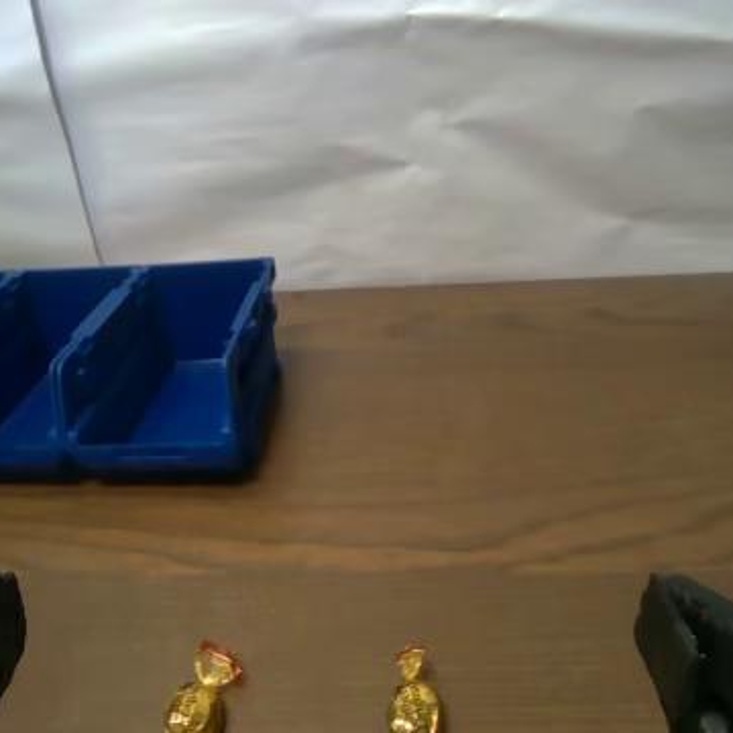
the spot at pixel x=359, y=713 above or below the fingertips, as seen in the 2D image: below
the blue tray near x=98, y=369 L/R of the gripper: left
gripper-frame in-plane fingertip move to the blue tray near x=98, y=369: left: 147mm and down: 112mm
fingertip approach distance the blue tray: 273mm
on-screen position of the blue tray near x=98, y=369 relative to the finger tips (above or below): above
